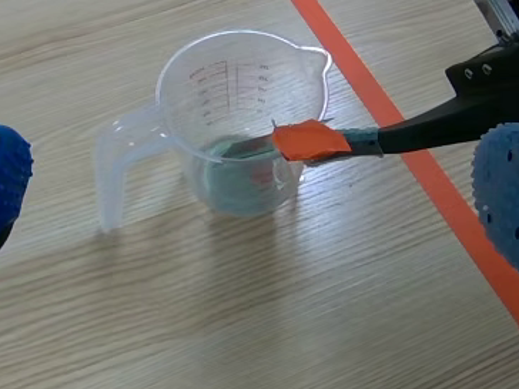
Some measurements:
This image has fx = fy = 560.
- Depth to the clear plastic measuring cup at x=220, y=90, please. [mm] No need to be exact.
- 357 mm
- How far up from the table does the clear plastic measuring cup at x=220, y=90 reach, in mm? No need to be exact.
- 83 mm
